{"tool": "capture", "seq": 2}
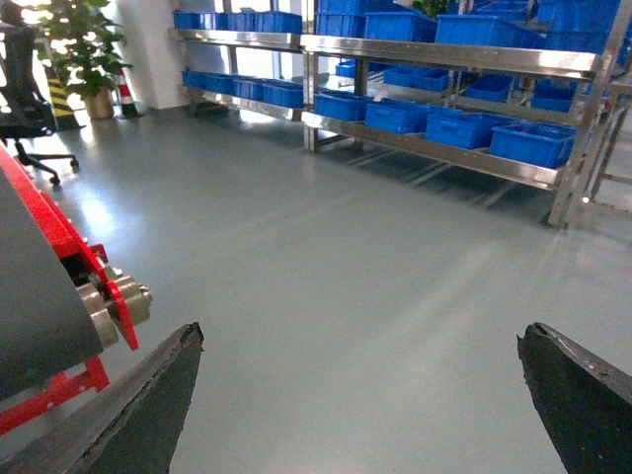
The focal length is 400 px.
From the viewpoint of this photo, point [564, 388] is 8.4 centimetres away.
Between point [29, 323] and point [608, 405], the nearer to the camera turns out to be point [608, 405].
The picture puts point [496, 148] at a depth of 223.3 centimetres.
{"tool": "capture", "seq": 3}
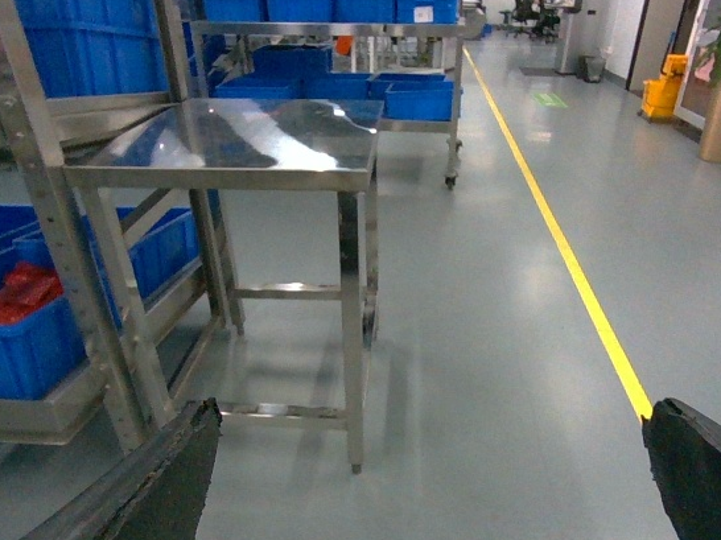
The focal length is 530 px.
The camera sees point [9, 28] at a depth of 83.8 centimetres.
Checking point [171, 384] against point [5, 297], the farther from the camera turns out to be point [171, 384].
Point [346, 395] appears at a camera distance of 116.8 centimetres.
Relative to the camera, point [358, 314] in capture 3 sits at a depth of 106.3 centimetres.
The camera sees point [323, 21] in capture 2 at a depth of 267.3 centimetres.
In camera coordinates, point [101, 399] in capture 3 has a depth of 117.8 centimetres.
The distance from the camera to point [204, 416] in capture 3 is 9.1 centimetres.
